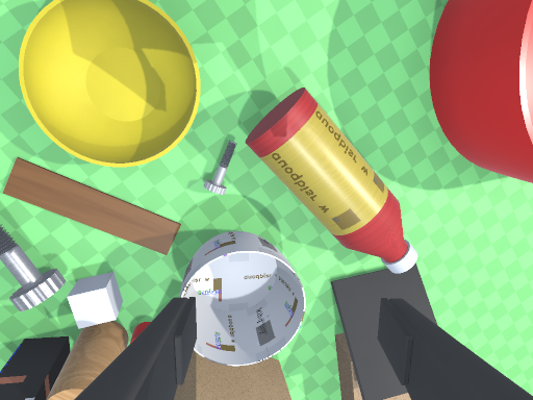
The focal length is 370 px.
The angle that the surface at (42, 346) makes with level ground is 90°.
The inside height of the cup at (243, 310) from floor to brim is 6.6 centimetres.
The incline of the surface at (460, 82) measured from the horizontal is 88°.
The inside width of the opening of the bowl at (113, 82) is 11.2 centimetres.
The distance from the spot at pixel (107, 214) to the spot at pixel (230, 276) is 12.2 centimetres.
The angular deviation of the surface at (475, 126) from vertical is 2°.
